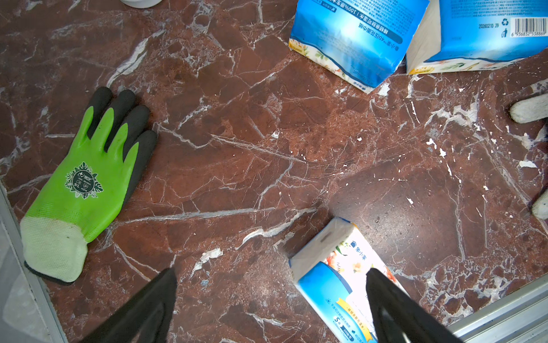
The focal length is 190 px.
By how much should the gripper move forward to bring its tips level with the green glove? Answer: Something like 14.9 cm.
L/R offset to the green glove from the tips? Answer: 24.2 cm left, roughly.
